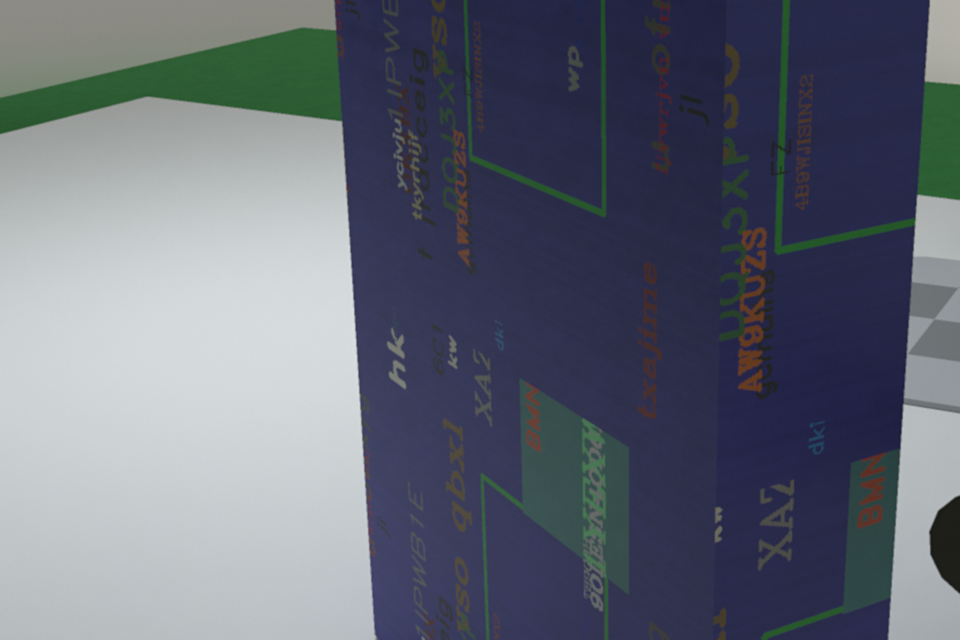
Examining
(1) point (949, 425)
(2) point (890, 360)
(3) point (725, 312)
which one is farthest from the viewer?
(1) point (949, 425)

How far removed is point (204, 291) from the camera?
0.899 m

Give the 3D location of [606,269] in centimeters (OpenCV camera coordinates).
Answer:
(2.9, -1.2, 35.5)

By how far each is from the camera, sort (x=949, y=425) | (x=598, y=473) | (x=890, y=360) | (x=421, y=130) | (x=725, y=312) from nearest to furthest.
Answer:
1. (x=725, y=312)
2. (x=890, y=360)
3. (x=598, y=473)
4. (x=421, y=130)
5. (x=949, y=425)

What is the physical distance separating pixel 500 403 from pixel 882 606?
0.366 feet

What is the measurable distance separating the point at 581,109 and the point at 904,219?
75 millimetres

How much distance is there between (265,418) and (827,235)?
17.16 inches

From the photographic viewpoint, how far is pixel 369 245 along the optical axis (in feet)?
1.561

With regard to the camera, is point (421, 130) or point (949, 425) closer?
point (421, 130)

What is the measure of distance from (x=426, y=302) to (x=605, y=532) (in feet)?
0.327

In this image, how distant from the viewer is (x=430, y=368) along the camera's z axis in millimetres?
453

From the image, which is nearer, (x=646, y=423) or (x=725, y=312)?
(x=725, y=312)

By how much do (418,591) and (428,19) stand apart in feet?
0.609

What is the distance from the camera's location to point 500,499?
1.403 ft

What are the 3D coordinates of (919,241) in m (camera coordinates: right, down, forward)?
(0.267, -0.048, 0.945)

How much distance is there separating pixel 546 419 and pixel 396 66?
0.111 meters

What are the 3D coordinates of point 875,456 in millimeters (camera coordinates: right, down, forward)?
(90, 31, 352)

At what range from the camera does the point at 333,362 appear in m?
0.786

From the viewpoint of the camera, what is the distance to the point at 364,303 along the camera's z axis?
488 millimetres

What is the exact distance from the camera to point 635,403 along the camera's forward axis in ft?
1.163

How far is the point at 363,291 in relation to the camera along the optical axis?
48.7 centimetres

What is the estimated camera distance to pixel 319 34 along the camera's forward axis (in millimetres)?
6717
